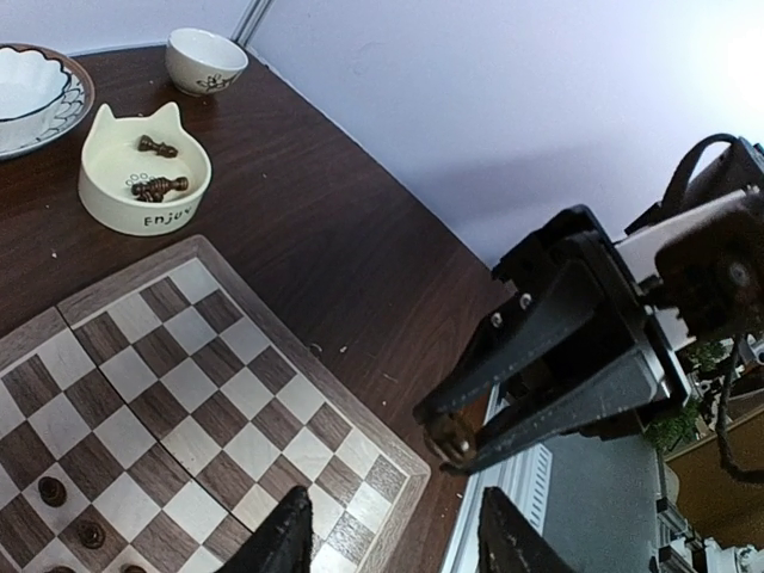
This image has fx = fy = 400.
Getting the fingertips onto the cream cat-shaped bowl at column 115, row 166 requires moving twenty-seven centimetres to the left, seven centimetres up and twenty-six centimetres forward.
